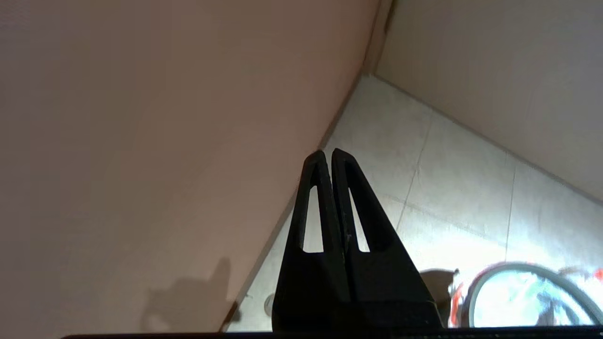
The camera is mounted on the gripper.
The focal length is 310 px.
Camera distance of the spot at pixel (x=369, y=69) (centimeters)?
118.9 centimeters
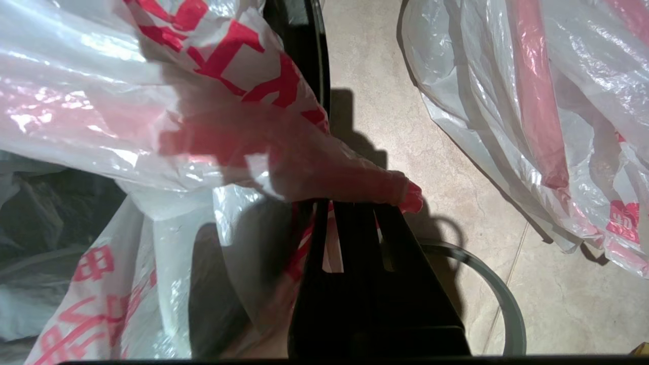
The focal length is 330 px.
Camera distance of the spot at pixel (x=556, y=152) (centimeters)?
25.0 centimeters
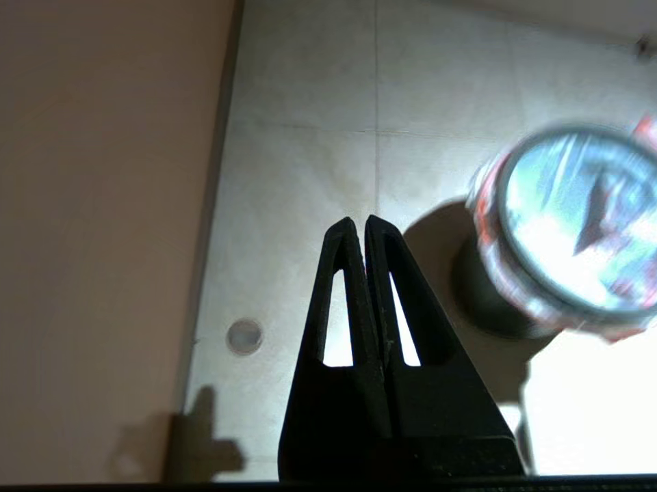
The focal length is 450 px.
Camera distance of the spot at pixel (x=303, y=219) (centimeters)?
80.8 centimeters
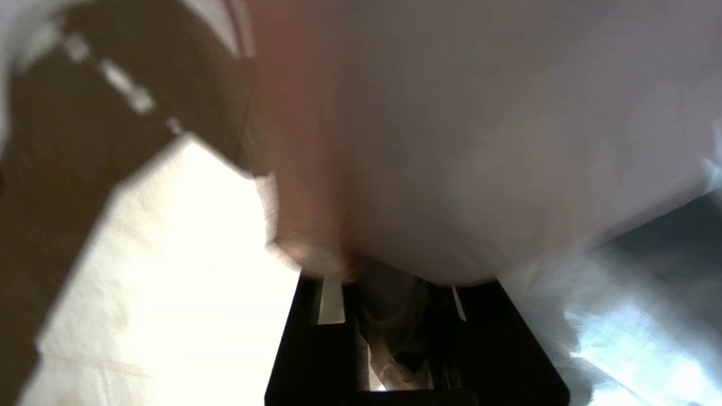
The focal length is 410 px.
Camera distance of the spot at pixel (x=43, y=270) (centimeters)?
36.6 centimeters
